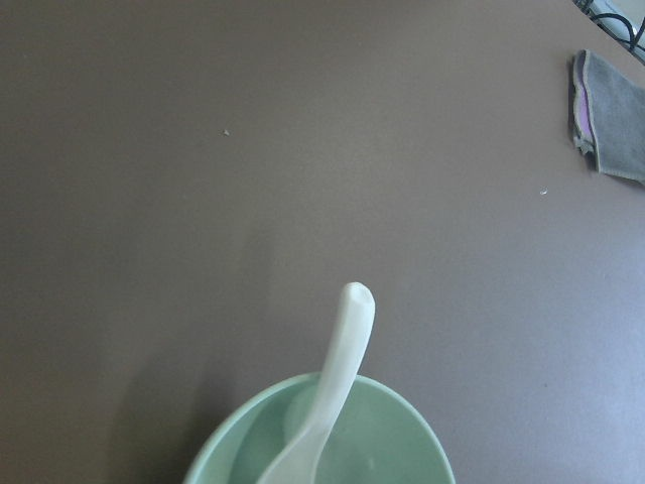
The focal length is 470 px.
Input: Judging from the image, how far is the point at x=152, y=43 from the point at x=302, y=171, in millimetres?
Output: ~127 millimetres
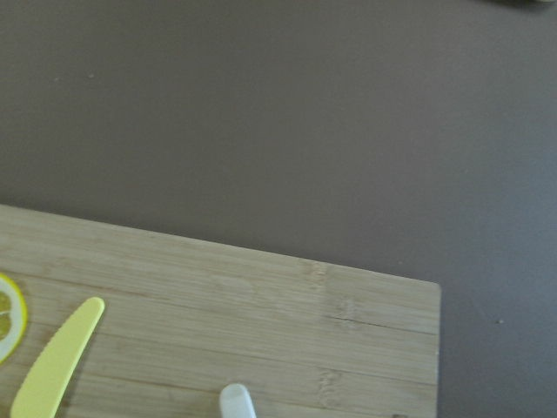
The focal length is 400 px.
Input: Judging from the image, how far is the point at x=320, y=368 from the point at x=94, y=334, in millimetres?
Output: ~135 millimetres
